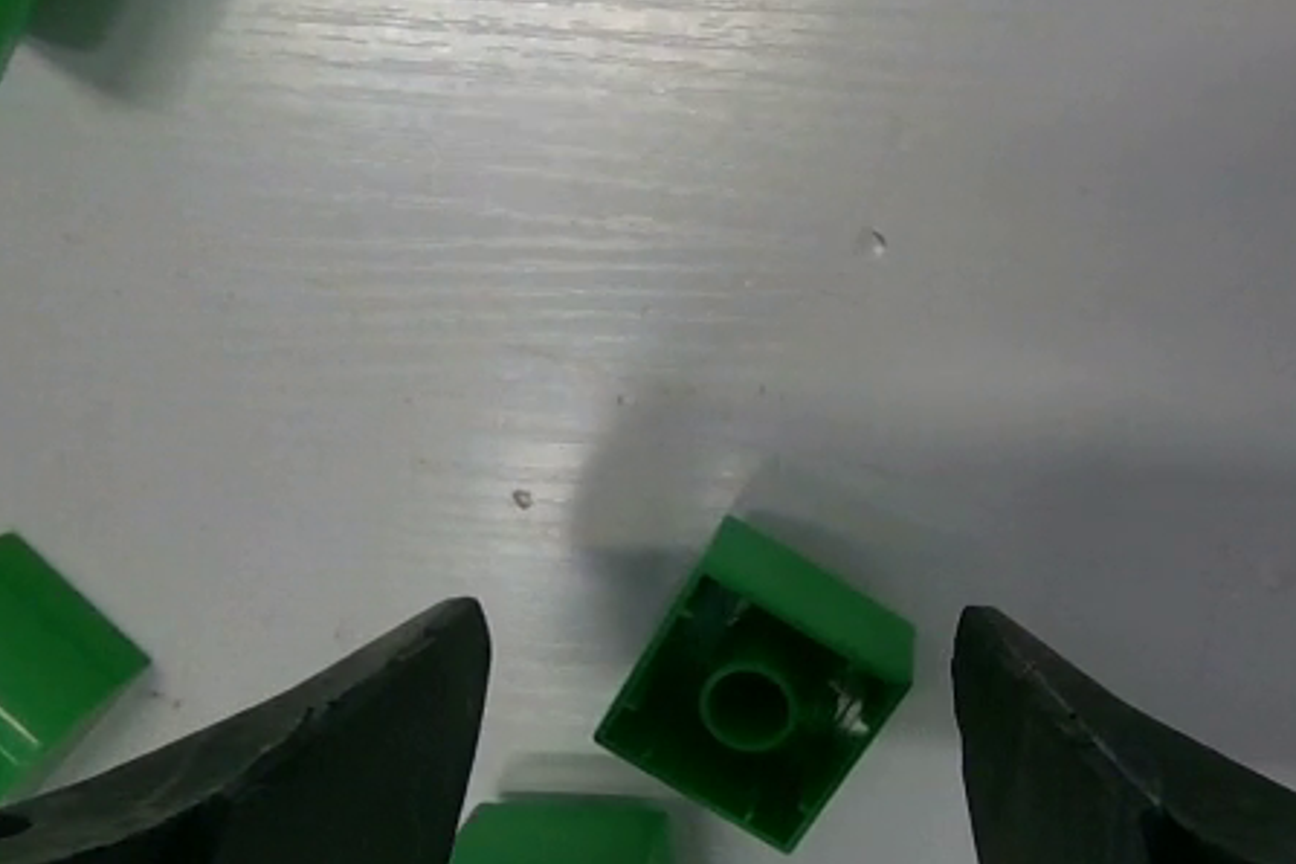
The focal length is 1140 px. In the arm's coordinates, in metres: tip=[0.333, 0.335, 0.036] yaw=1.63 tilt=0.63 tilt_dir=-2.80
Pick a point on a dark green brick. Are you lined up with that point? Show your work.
Dark green brick: at (752, 723)
Going straight down, the gripper lands at: (719, 628)
Gap right in the picture ≈ 0.004 m
Gap up in the picture ≈ -0.012 m
Picture right, in the arm's axes = (cos(yaw), sin(yaw)) = (cos(1.63), sin(1.63)) = (-0.059, 0.998)
Picture up, in the arm's axes = (-sin(yaw), cos(yaw)) = (-0.998, -0.059)
Move = gap right × picture right + gap up × picture up = 0.004 × (-0.059, 0.998) + (-0.012) × (-0.998, -0.059) = (0.012, 0.005) m
Target = tip + move = (0.333, 0.335) + (0.012, 0.005) = (0.345, 0.340) m
Length of the move = √(0.012² + 0.005²) = 0.013 m
Lined up (within 0.02 m)? 0.013 < 0.02, so yes
